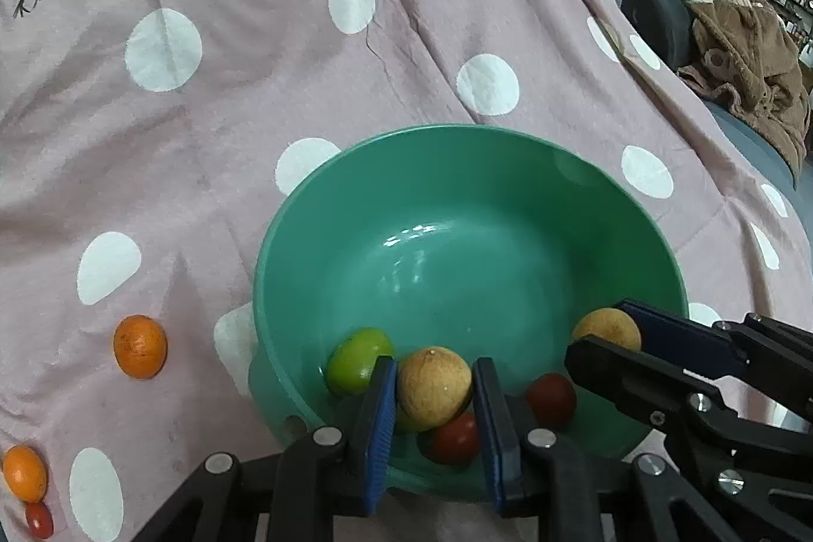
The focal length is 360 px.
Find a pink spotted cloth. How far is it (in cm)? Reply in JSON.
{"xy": [202, 43], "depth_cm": 19.6}
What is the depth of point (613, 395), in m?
0.096
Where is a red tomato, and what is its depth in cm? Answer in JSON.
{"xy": [551, 393], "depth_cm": 16.9}
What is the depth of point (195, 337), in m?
0.177
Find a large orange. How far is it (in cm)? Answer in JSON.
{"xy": [140, 345], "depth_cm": 16.2}
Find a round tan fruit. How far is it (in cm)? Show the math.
Position in the image: (433, 375)
Endpoints: (434, 346), (434, 427)
Span in pixels = 427 - 346 = 81 px
Actual span ≈ 2.5 cm
Depth = focal length · actual span / span in pixels = 360 · 2.5 / 81 = 11.1 cm
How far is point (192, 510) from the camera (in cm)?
4.9
